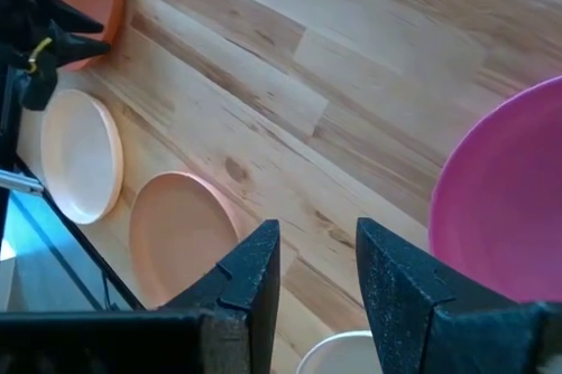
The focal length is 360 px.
1. Test item: indicate whether the magenta plate near column 546, row 184 is located left or right of the gripper.
right
2. how far do I still have to push forward to be even with the magenta plate near column 546, row 184
Report lengths in m.
around 0.118 m
